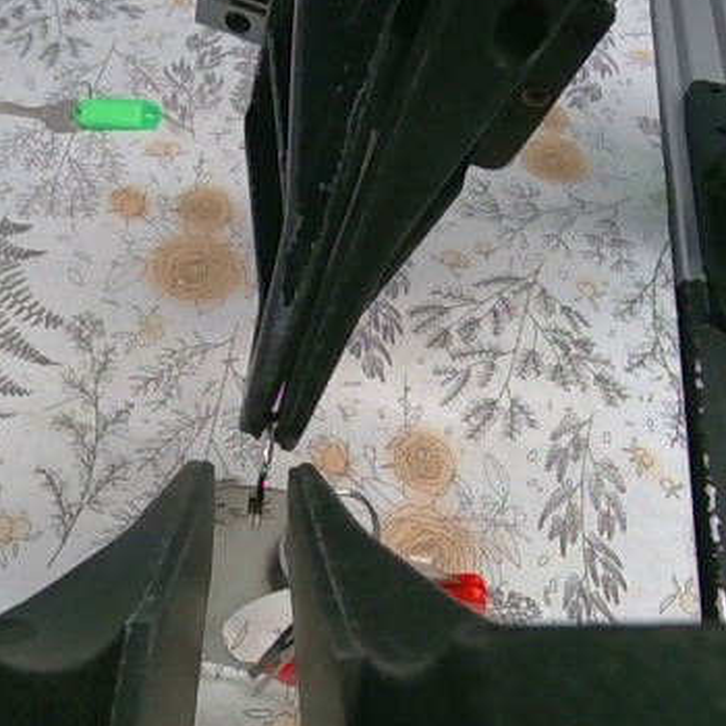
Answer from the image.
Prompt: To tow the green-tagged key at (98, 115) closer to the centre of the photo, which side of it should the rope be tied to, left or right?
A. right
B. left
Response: A

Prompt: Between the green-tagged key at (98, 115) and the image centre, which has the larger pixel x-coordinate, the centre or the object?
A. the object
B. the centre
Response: B

